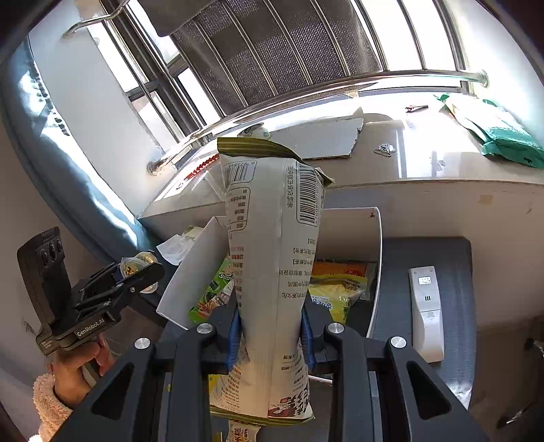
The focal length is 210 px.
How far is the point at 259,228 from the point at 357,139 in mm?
385

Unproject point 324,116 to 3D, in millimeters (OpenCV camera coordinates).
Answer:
(171, -358, 540)

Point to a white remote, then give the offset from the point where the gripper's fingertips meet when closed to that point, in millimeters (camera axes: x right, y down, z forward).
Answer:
[427,313], offset (206, 65, 71)

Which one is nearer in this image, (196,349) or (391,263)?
(196,349)

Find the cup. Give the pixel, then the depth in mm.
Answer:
(138, 264), 196 mm

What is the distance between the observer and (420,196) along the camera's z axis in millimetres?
243

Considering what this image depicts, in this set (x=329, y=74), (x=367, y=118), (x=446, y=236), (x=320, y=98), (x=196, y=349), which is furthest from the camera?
(x=320, y=98)

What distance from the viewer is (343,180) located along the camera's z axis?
30.2 centimetres

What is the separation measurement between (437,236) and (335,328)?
1.106 ft

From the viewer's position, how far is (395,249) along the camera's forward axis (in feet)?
1.014

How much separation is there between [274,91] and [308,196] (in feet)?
2.268

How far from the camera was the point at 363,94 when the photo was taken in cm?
55.5

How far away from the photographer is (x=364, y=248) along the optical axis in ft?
0.949

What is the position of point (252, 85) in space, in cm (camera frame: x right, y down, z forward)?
(-5.4, -52.9, 60.2)

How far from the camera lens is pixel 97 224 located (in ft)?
1.573

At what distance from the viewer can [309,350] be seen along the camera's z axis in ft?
0.231

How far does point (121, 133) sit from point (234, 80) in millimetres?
466

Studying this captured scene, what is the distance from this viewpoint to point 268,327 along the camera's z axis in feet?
0.281

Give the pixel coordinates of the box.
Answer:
(377, 252)

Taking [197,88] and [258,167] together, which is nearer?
[258,167]
